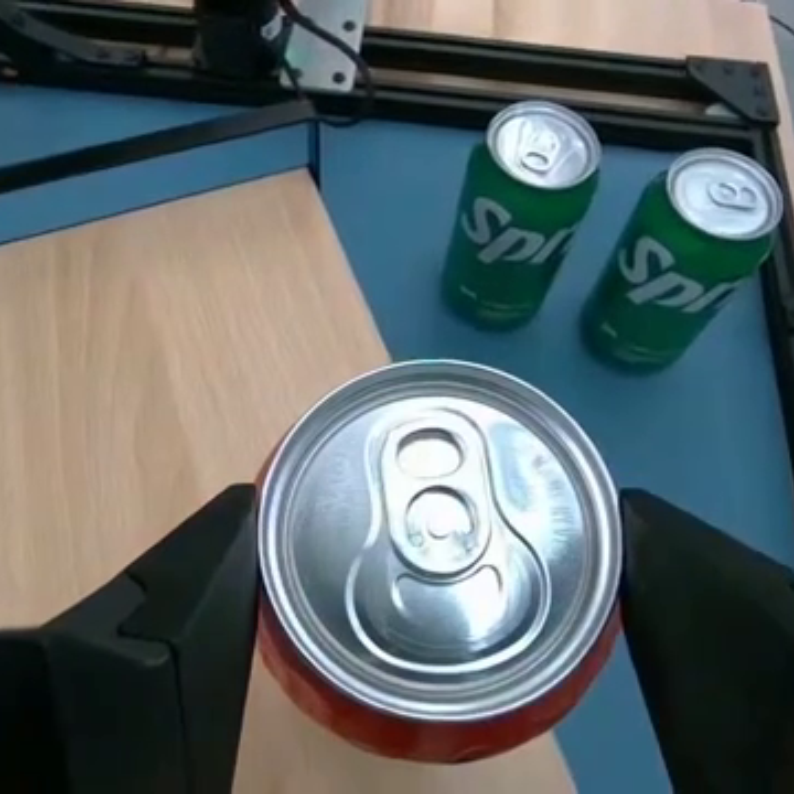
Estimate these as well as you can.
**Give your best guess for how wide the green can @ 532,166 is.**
My estimate is 5.8 cm.

